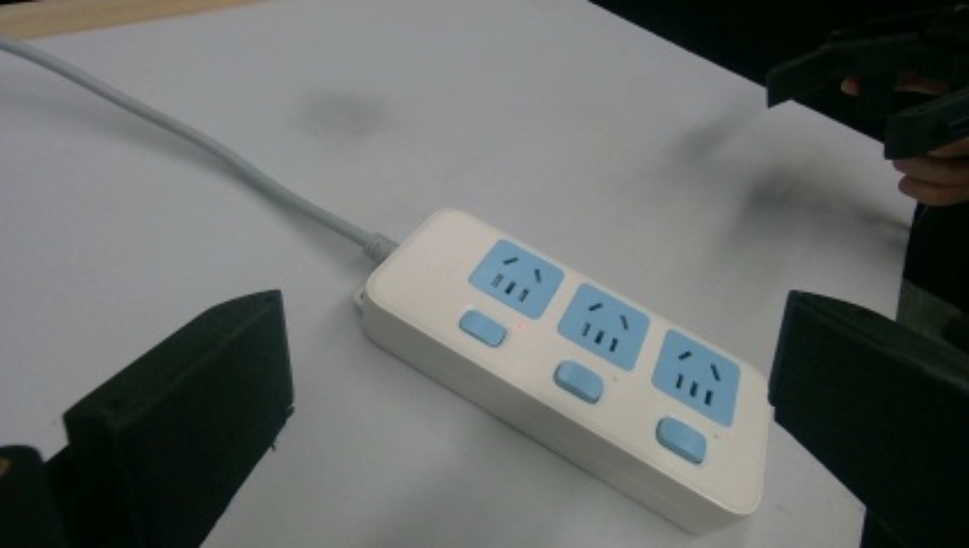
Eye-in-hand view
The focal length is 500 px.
1. To grasp the power strip, what opening width is needed? I need it in millimetres. Tell me briefly.
71 mm wide.
2. Say the depth of the power strip. I need it in millimetres. Tell me briefly.
Approximately 183 mm.
3. Quick question, how long is the power strip? I need it in millimetres. Tell me briefly.
Approximately 161 mm.
